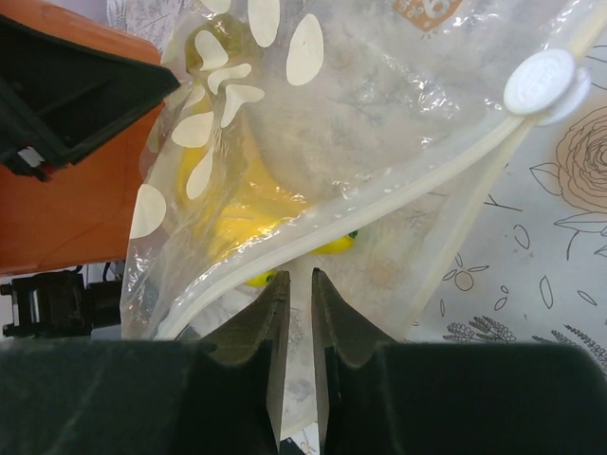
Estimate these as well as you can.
Camera distance of the spot at (37, 57)?
18.4 centimeters.
Find the depth of the spot at (492, 276).
16.9 centimeters.
Estimate, in the real 3D scene, the distance from the spot at (279, 182) to the spot at (492, 276).
14.7 centimeters.
